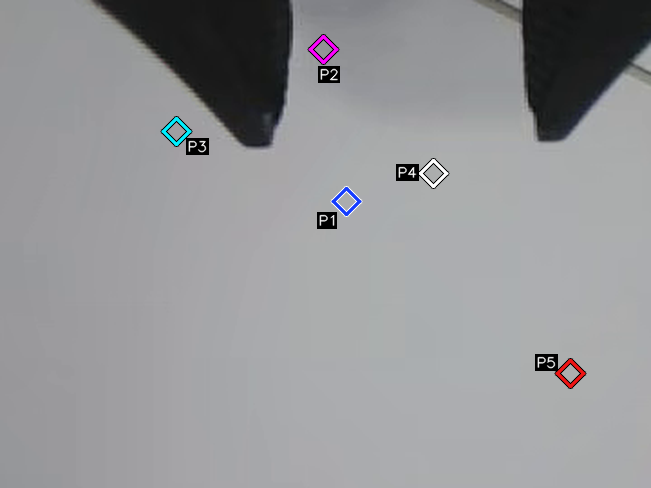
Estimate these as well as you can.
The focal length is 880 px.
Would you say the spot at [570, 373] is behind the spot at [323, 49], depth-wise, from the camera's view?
Yes.
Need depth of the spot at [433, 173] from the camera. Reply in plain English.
Its depth is about 15 inches.
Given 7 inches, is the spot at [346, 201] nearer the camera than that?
No.
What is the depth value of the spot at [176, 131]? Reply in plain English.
16 inches or so.
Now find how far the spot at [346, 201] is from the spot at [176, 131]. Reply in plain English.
Approximately 3 inches.
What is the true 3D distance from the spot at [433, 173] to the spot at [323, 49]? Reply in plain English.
Close to 3 inches.
